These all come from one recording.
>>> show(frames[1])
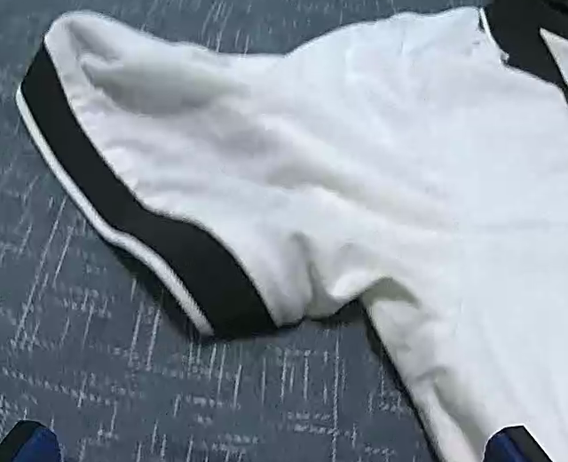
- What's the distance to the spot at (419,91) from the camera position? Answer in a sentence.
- The spot at (419,91) sits about 0.237 m away.
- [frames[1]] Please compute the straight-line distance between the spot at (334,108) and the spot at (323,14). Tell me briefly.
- 0.108 m
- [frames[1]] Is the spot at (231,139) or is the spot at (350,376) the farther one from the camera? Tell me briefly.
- the spot at (231,139)
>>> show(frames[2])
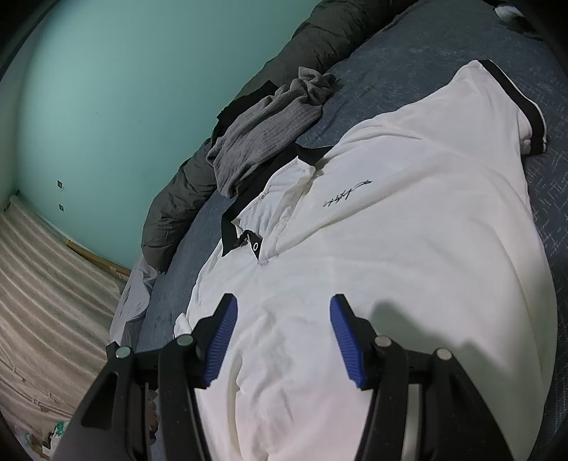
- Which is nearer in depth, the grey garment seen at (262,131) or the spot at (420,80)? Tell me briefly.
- The spot at (420,80).
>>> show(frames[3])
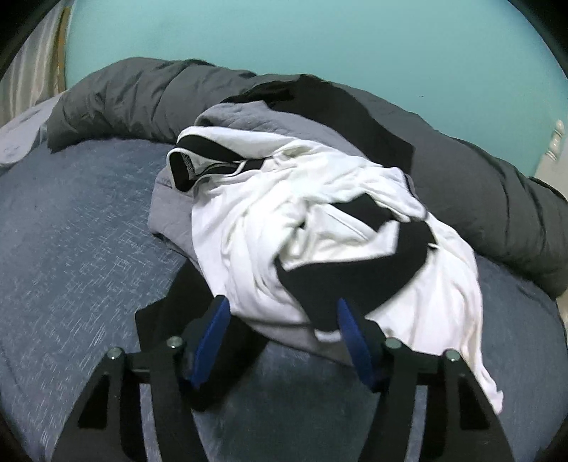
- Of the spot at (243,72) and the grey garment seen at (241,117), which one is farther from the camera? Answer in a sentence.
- The more distant is the spot at (243,72).
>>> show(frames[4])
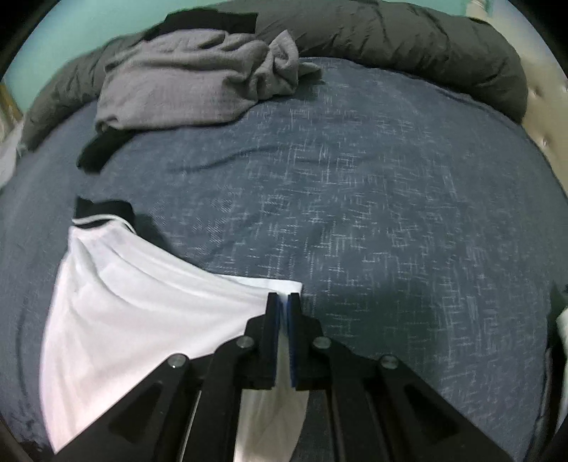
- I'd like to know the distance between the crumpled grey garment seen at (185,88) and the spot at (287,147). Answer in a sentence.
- The distance is about 0.160 m.
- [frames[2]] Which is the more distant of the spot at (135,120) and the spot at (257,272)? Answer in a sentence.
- The spot at (135,120) sits farther back.
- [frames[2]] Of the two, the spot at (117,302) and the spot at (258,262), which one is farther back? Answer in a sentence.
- I think the spot at (117,302).
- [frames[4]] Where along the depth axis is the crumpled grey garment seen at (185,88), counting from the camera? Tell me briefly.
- About 0.200 m.
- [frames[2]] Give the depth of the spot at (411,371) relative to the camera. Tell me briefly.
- Somewhere near 0.062 m.
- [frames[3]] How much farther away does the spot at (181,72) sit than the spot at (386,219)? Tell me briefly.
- Roughly 0.198 m farther from the camera.
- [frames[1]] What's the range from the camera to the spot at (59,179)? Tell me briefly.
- Looks like 0.167 m.
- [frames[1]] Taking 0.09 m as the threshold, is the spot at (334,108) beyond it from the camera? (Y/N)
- Y
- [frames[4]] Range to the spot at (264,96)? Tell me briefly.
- Depth: 0.237 m.
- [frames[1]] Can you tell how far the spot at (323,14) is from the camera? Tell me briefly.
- About 0.289 m from the camera.
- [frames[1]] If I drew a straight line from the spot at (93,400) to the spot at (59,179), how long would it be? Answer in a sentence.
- My estimate is 0.075 m.
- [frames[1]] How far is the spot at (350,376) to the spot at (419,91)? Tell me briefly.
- About 0.141 m apart.
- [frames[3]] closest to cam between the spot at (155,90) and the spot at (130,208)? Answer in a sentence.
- The spot at (130,208) sits closer.
